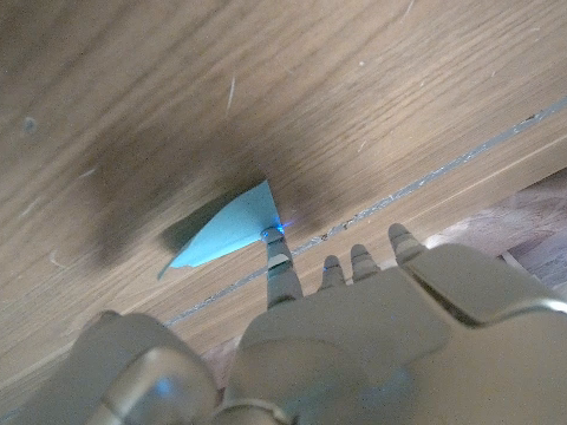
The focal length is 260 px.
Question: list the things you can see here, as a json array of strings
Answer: ["blue piece of paper", "wooden surface", "robot hand"]

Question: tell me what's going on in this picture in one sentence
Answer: a metallic robot hand is reaching a finger to a curled blue piece of paper on a scratched wooden surface.

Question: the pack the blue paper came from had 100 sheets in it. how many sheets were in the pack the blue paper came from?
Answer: the pack had 100 sheets in it.

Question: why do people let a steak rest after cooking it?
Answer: resting lets the juices settle back into the meat so it stays moist when you cut it.

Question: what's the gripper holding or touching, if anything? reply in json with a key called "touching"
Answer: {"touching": "blue piece of paper"}

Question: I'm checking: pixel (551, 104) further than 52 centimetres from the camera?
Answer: No.

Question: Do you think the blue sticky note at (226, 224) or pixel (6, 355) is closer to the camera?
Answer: The blue sticky note at (226, 224).

